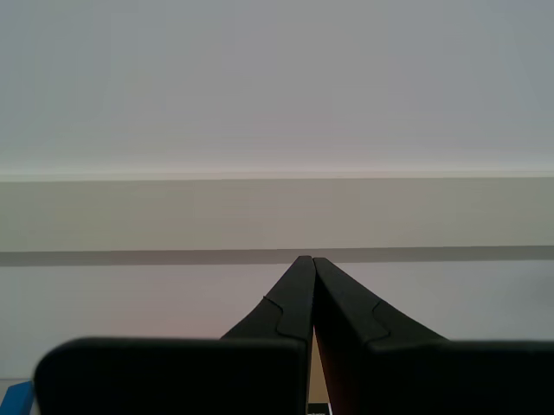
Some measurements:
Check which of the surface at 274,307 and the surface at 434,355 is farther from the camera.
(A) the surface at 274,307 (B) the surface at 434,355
(A) the surface at 274,307

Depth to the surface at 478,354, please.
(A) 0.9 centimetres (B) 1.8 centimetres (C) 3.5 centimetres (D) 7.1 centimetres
(C) 3.5 centimetres

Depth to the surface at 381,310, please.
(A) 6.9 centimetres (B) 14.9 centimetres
(A) 6.9 centimetres

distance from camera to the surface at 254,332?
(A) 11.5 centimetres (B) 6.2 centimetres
(B) 6.2 centimetres

